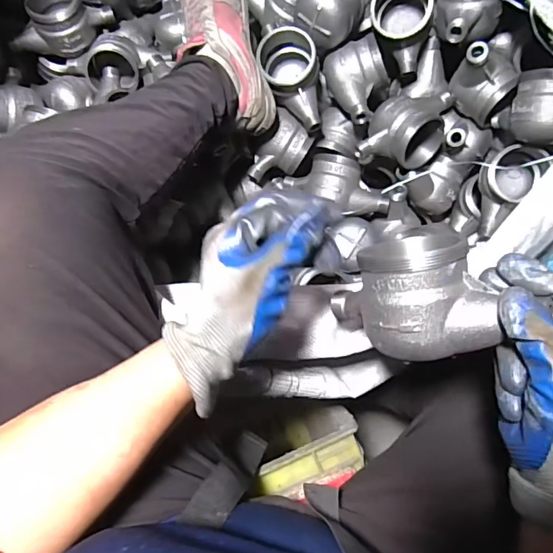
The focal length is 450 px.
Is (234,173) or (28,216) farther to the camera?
(234,173)

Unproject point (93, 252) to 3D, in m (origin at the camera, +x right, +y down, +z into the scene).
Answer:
(-0.128, -0.017, 0.317)

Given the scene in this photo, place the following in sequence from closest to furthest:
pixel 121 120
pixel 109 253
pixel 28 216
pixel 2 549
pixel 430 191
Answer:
pixel 2 549, pixel 28 216, pixel 109 253, pixel 121 120, pixel 430 191

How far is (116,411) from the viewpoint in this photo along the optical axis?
27.8 cm

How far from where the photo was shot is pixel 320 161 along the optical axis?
654mm

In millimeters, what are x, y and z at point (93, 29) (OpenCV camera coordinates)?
(-271, -366, 671)

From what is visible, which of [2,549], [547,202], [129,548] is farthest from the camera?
[547,202]

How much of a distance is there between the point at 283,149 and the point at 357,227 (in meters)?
0.15

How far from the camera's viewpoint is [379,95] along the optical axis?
27.49 inches

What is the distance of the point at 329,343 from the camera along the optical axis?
420 millimetres

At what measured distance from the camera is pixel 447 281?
0.30m

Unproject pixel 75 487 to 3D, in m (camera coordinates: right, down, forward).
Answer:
(-0.116, 0.122, 0.262)

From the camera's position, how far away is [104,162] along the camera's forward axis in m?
0.35

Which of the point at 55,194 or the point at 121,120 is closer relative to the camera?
the point at 55,194

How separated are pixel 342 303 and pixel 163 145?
0.22 metres

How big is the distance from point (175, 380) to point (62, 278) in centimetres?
9.9

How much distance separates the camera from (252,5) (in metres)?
0.68

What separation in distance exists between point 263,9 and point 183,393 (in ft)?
2.01

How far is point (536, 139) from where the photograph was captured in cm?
56.5

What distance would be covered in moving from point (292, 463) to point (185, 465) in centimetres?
16.3

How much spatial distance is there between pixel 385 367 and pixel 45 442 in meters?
0.34

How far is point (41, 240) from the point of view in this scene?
0.29m

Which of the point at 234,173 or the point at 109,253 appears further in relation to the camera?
the point at 234,173
